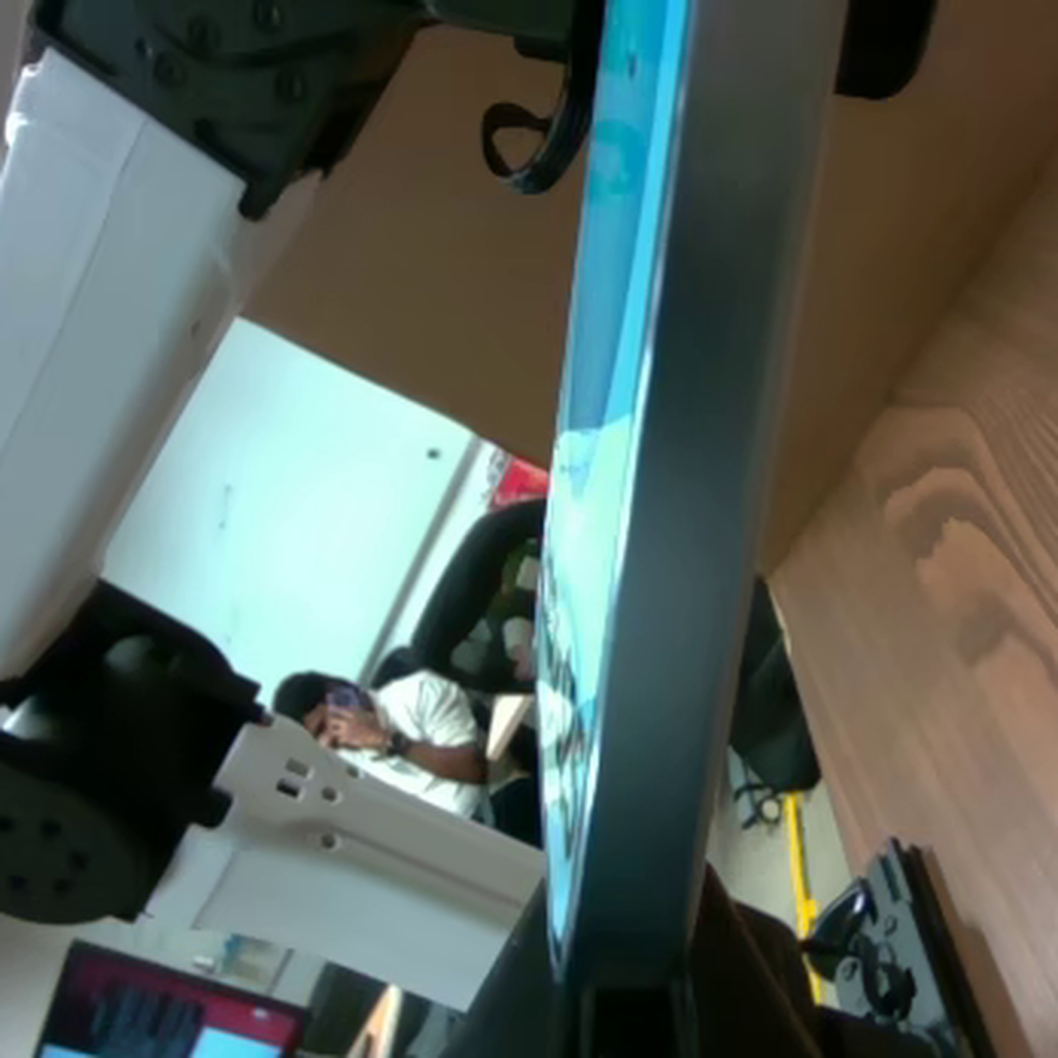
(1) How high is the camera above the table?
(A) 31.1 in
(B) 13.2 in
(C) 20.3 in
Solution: B
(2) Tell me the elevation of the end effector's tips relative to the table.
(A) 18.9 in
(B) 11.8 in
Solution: B
